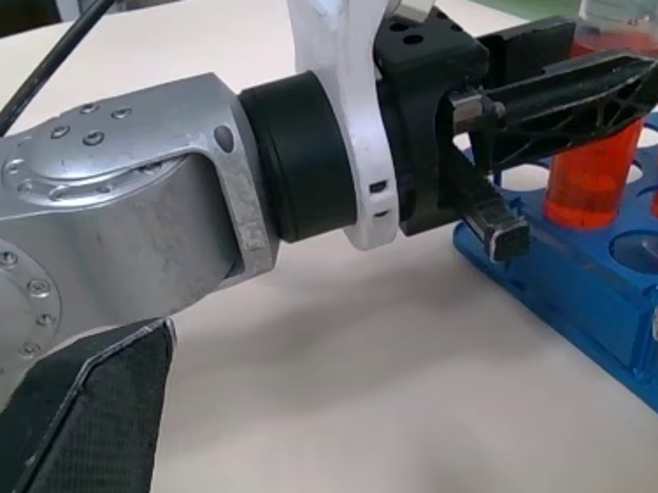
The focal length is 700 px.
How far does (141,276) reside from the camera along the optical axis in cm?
18.2

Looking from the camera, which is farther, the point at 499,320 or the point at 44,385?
the point at 499,320

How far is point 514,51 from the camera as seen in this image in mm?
231

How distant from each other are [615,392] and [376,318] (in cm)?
9.5

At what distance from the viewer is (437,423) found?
23.1 cm

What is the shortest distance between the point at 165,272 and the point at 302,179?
4.5cm

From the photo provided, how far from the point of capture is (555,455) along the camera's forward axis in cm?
21.5

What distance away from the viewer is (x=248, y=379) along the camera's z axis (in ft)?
0.836

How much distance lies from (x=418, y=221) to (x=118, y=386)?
148 mm

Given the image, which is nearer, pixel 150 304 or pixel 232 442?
pixel 150 304

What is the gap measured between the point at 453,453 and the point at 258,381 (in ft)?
0.250

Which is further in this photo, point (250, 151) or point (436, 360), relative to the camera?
point (436, 360)

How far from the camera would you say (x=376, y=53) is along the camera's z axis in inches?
7.72

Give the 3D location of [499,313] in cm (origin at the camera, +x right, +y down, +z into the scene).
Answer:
(7.0, 2.7, 28.2)

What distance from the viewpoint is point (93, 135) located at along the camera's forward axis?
184mm

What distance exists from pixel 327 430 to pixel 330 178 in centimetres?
8.9

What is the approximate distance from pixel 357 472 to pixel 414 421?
0.096 ft

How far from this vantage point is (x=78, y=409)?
6.8 cm

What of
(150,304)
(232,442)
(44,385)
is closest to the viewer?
(44,385)

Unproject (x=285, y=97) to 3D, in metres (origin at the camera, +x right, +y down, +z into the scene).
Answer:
(-0.012, -0.041, 0.197)

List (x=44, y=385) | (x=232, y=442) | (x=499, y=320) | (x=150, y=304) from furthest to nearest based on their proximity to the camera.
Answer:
(x=499, y=320) → (x=232, y=442) → (x=150, y=304) → (x=44, y=385)

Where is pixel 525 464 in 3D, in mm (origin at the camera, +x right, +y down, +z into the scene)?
(62, 69, 213)

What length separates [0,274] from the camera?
0.548ft
